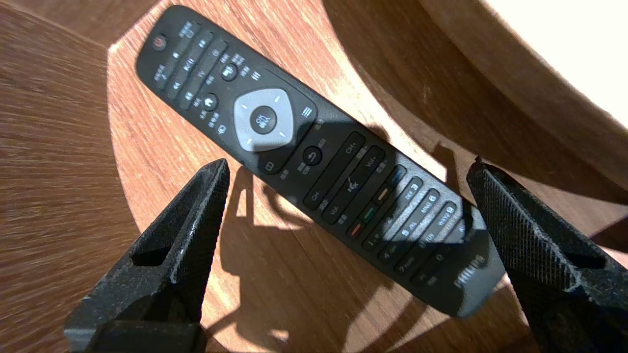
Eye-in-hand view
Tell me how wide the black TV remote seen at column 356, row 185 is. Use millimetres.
Looks like 51mm.

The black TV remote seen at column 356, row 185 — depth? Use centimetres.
That's 15.1cm.

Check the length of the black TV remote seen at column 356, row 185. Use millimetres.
I'd put the black TV remote seen at column 356, row 185 at 215mm.

